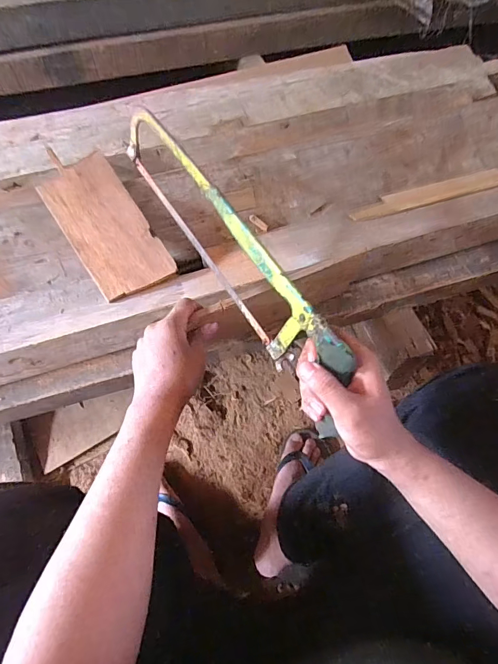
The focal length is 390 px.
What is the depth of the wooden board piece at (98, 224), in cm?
55.5
